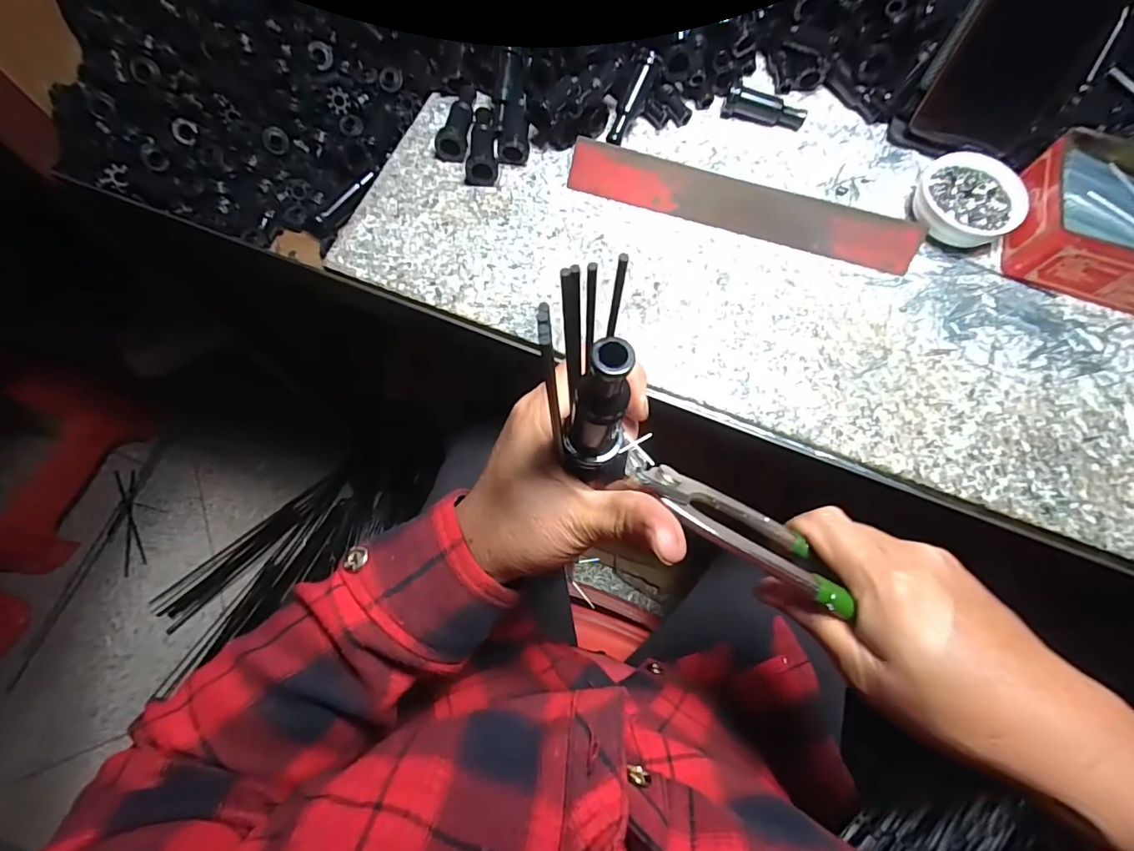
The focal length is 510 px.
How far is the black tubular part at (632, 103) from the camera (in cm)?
39.3
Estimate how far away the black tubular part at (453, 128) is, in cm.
39.4
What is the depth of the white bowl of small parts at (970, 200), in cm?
37.8
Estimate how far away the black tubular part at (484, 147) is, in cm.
38.9
